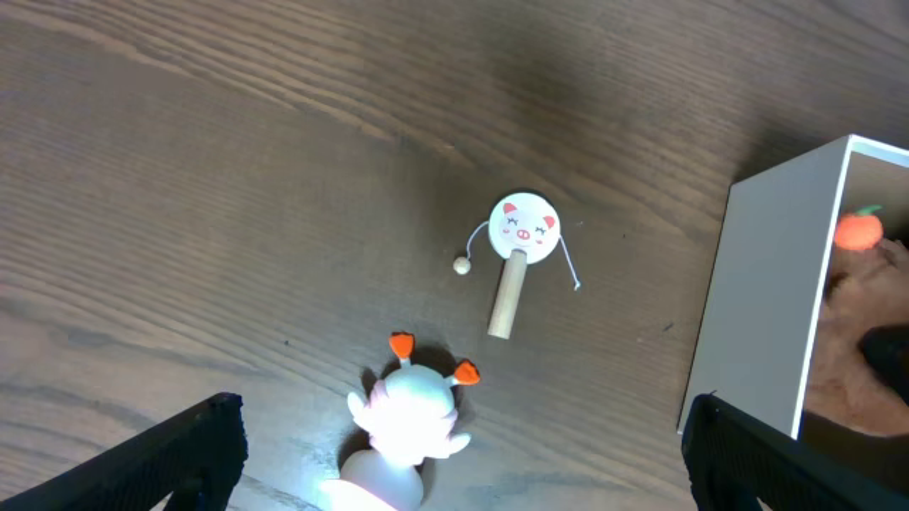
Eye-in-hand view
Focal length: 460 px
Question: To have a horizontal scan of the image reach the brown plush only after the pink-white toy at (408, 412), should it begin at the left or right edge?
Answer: Left

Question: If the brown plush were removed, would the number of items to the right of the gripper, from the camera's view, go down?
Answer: Yes

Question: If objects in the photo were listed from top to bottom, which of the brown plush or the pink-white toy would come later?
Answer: The pink-white toy

